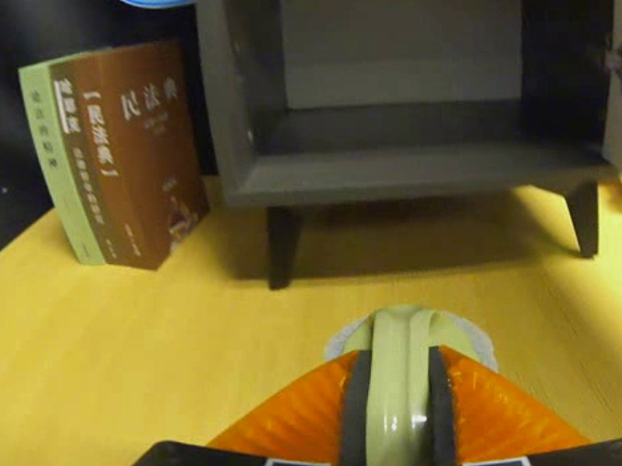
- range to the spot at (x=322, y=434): 93 millimetres
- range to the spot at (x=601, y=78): 308 millimetres
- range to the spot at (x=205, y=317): 419 millimetres
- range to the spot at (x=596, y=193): 355 millimetres
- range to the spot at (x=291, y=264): 450 millimetres
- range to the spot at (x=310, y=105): 598 millimetres
